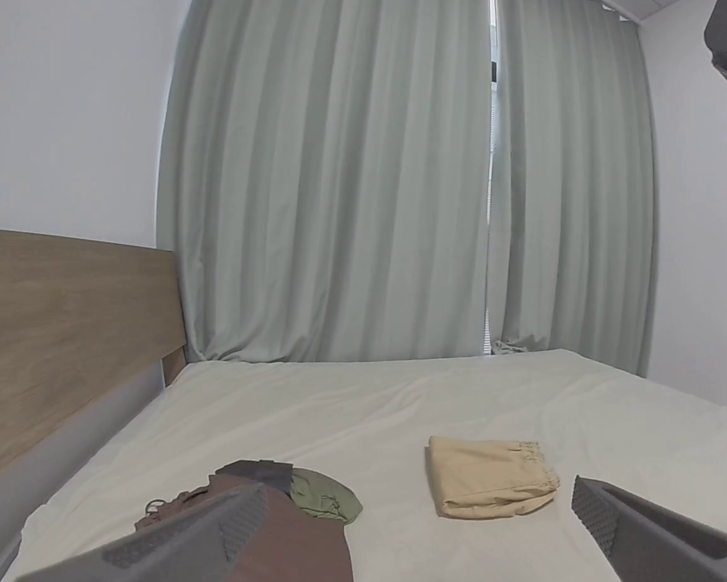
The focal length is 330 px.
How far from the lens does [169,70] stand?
47.82 inches

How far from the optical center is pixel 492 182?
60.86 inches

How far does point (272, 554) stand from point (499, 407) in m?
0.795

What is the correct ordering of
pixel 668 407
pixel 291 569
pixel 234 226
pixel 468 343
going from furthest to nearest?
pixel 468 343
pixel 234 226
pixel 668 407
pixel 291 569

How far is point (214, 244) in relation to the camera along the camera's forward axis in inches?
52.63

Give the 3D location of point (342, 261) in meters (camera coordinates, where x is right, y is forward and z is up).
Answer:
(-0.097, 1.475, 0.133)

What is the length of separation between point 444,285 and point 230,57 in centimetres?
145.1

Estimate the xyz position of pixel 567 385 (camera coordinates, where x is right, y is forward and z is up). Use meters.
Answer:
(0.776, 1.070, -0.356)

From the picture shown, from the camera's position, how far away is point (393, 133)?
144.3cm

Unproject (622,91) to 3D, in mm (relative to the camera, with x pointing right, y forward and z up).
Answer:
(1658, 1600, 1409)

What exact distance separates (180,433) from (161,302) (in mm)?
603

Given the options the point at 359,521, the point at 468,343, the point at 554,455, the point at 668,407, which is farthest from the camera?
the point at 468,343

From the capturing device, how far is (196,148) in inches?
50.12

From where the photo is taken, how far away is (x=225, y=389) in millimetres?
1058

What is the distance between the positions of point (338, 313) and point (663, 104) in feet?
8.524

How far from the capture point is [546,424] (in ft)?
2.538

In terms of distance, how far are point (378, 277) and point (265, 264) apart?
1.642 ft

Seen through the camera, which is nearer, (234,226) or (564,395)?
(564,395)

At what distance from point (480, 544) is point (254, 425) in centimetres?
61.5

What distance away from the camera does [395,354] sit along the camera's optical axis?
1.545 meters

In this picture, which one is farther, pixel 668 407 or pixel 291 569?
pixel 668 407

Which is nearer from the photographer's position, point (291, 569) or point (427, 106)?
point (291, 569)

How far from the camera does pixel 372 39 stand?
4.503 ft
